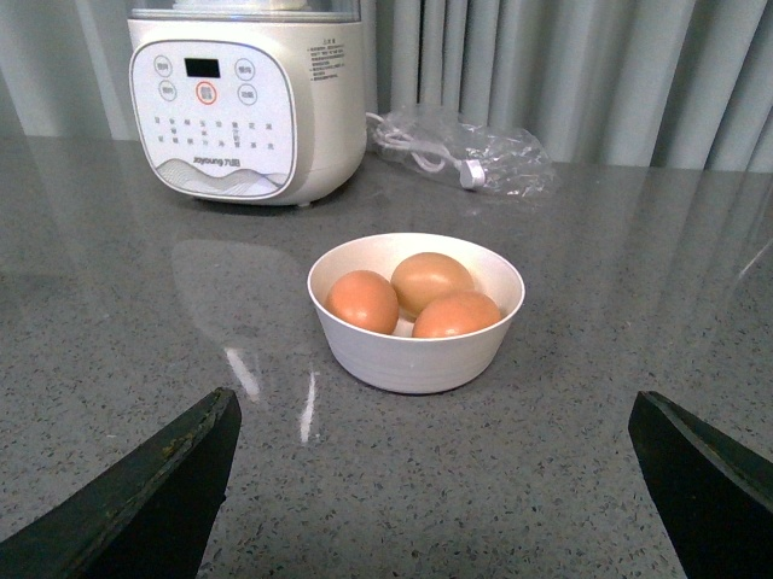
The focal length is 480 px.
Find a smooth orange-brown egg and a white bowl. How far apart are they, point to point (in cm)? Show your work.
Smooth orange-brown egg: at (428, 276), depth ≈ 28.0 cm
White bowl: at (399, 362), depth ≈ 22.8 cm
Difference in the image plane ≈ 4.6 cm
Depth difference = 28.0 - 22.8 = 5.2 cm
Straight-line distance = √(difference in the image plane² + depth difference²) = √(4.6² + 5.2²) = 6.9 cm
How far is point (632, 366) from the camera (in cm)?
27.5
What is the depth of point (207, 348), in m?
0.283
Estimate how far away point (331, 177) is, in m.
0.460
